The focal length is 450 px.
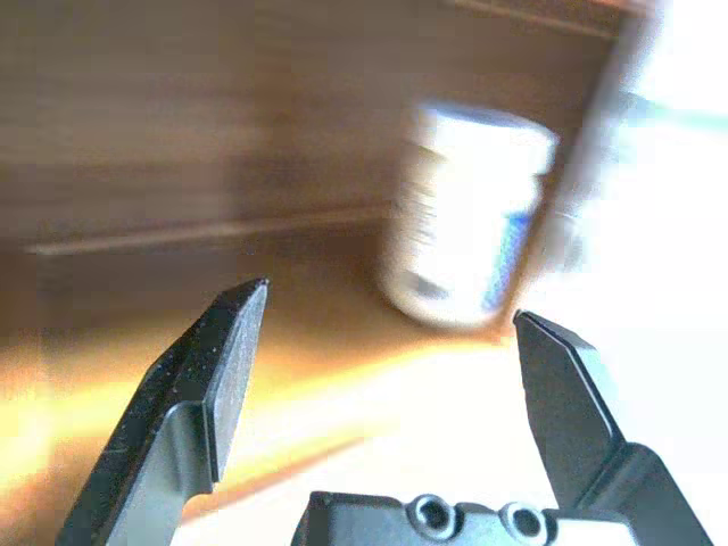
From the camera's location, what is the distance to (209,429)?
0.07 m

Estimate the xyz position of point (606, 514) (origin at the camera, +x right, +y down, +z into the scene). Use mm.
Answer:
(35, 34, 63)

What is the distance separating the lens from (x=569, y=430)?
8.5 cm

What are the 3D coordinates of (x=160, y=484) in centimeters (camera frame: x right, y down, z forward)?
(-3.0, 3.1, 6.6)

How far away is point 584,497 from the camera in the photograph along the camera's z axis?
80 mm

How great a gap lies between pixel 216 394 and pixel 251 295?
0.03m

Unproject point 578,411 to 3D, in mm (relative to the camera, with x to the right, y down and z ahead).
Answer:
(40, 25, 83)

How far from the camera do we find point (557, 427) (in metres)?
0.09

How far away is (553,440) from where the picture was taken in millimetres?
91

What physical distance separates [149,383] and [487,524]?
57 millimetres

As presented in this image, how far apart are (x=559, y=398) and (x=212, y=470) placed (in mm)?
68

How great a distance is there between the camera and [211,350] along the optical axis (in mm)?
79

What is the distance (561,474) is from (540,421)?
0.01m

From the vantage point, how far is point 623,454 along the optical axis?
71mm

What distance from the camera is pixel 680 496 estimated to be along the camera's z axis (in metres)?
0.07

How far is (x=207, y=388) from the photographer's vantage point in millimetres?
72
